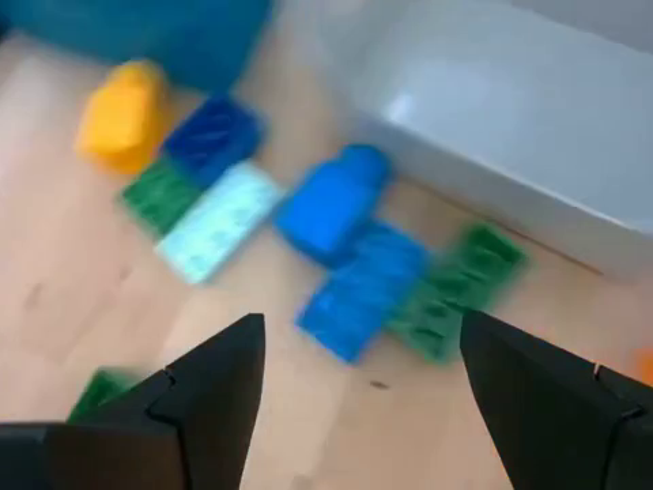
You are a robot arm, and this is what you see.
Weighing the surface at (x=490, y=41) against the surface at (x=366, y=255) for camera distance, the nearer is the surface at (x=366, y=255).
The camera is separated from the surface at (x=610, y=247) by 7 in.
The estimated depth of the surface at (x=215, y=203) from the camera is 9 in.
